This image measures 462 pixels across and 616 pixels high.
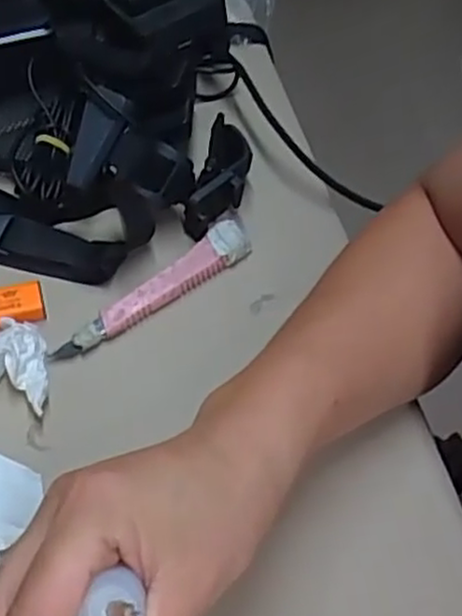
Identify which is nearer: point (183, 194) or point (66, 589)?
point (66, 589)

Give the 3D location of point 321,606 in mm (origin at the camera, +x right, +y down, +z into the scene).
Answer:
(40, 134, 339)

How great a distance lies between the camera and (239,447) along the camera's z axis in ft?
0.916

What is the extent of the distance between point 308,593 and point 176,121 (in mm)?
287

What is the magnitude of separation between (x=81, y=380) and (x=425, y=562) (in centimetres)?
19.4

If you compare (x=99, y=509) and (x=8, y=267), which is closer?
(x=99, y=509)

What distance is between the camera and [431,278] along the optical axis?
0.363 m

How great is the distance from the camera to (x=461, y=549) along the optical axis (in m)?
0.355

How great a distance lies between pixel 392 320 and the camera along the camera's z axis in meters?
0.351

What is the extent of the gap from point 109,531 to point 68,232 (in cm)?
25.5

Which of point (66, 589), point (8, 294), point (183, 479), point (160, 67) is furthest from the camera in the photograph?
point (160, 67)

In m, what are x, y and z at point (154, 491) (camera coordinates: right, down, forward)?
(-0.026, 0.062, 0.247)

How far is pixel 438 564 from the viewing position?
1.152 ft

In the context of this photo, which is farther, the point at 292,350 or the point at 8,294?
the point at 8,294

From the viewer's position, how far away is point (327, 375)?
0.323 m

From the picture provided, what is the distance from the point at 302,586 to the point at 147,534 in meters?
0.126

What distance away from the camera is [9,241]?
0.433 metres

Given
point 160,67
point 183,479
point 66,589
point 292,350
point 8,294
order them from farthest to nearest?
point 160,67 > point 8,294 > point 292,350 > point 183,479 > point 66,589

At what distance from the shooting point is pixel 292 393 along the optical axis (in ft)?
1.025

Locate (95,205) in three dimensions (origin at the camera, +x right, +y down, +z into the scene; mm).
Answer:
(-84, -64, 443)

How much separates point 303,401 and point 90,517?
11.4cm

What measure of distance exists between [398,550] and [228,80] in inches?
13.61

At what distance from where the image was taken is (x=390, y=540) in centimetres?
35.3
